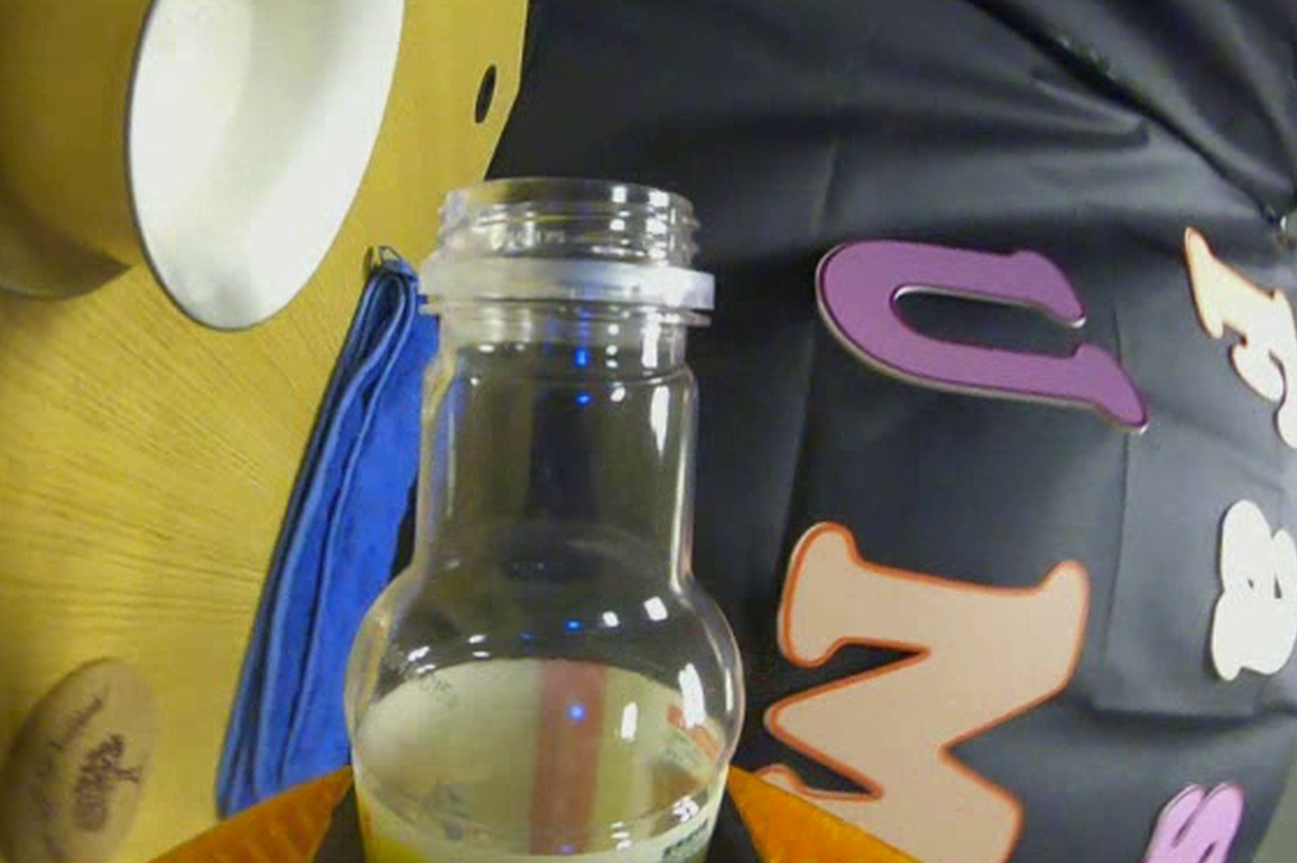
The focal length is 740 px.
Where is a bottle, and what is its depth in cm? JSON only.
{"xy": [541, 706], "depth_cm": 9.1}
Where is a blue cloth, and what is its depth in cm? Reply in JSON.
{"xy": [377, 492], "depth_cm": 44.1}
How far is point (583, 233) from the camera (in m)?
0.09
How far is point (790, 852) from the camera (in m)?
0.10
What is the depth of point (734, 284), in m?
0.66
